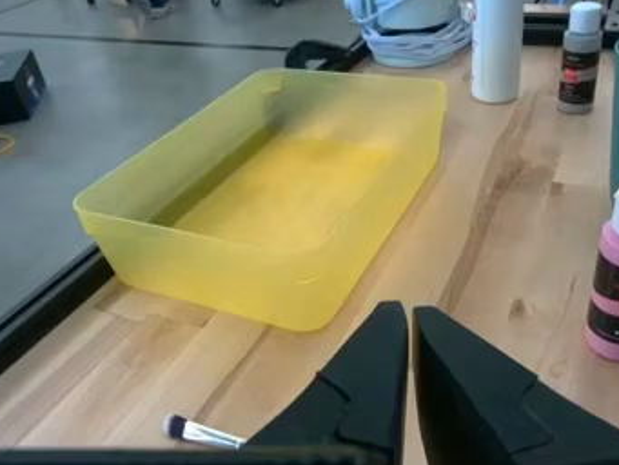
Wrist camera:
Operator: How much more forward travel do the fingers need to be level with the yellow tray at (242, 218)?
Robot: 13.6 inches
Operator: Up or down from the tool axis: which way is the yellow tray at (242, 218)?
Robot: down
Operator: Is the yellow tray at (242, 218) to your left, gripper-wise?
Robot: yes
